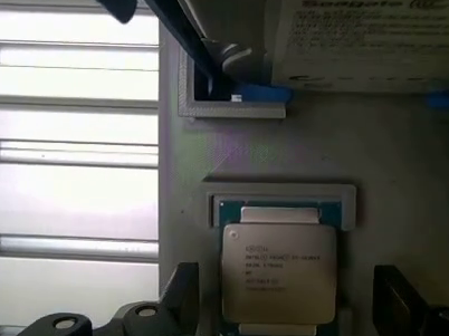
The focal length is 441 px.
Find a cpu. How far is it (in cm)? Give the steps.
Pixel: (278, 274)
Opposite edges: (220, 271), (337, 271)
Apparent span = 337 - 220 = 117 px
Actual span ≈ 4.2 cm
Depth = focal length * actual span / apparent span = 441 * 4.2 / 117 = 15.8 cm
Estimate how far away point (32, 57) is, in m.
0.18
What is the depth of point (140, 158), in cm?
17.9
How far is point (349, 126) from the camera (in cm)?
16.9
